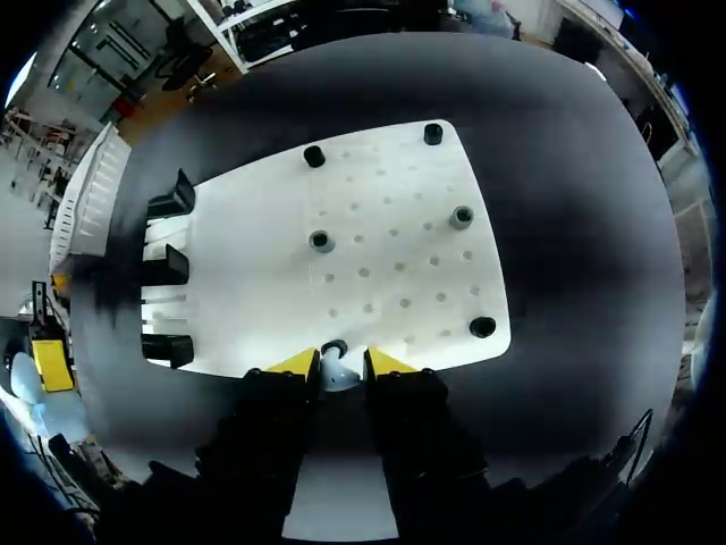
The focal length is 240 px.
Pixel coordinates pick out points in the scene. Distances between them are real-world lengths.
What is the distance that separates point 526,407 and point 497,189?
0.146 m

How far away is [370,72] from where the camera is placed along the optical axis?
6.78 inches

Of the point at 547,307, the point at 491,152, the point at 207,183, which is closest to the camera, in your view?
the point at 547,307

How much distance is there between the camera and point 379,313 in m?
0.128

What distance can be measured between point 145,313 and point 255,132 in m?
0.203

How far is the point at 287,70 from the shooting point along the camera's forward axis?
0.198m

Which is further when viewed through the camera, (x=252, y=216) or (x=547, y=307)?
(x=252, y=216)

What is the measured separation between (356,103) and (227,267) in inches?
6.39

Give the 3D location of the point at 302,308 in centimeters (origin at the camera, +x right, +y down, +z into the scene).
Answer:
(-2.8, 2.6, 13.7)

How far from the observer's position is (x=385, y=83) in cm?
16.5

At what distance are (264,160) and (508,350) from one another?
212mm

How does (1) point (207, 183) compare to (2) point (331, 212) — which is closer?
(2) point (331, 212)

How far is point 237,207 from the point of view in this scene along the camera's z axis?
0.161m

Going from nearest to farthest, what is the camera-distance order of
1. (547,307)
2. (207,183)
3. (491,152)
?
1. (547,307)
2. (491,152)
3. (207,183)

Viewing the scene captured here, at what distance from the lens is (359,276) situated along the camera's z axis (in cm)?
13.4

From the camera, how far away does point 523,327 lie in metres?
0.114

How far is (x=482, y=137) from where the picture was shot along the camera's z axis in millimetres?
140

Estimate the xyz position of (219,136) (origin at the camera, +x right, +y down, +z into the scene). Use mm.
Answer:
(-134, -131, 195)

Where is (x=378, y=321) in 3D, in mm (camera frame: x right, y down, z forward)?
(15, 31, 127)

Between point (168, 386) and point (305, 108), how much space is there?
0.284 metres

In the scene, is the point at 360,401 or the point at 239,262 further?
the point at 239,262

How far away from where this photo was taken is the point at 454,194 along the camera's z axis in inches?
5.18

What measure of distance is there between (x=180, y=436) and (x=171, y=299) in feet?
0.464
